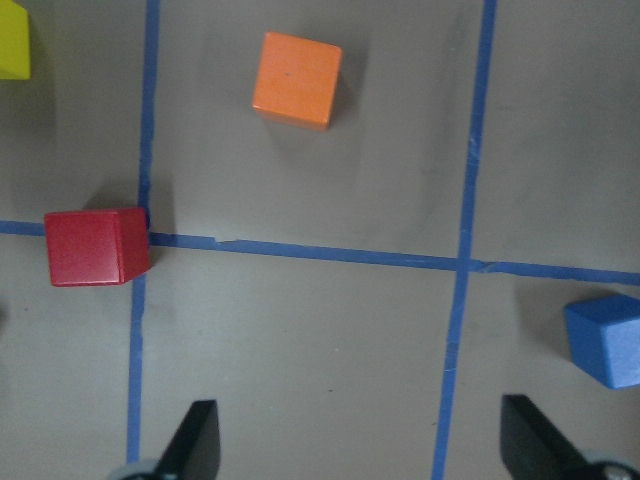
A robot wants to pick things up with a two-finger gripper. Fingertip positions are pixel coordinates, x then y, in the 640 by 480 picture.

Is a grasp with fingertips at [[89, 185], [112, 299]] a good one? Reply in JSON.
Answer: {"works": true}

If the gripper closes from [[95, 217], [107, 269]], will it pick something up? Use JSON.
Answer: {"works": false, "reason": "too_narrow"}

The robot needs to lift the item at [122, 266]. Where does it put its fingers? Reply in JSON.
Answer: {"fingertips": [[75, 288], [137, 194]]}

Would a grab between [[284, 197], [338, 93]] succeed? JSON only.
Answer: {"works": false, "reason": "finger_hits_object"}

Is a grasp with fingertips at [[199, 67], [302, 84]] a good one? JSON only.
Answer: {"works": false, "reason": "finger_hits_object"}

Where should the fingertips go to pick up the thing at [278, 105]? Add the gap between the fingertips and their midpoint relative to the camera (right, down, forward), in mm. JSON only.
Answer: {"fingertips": [[247, 76], [349, 97]], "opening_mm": 72, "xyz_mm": [-16, -107, 325]}

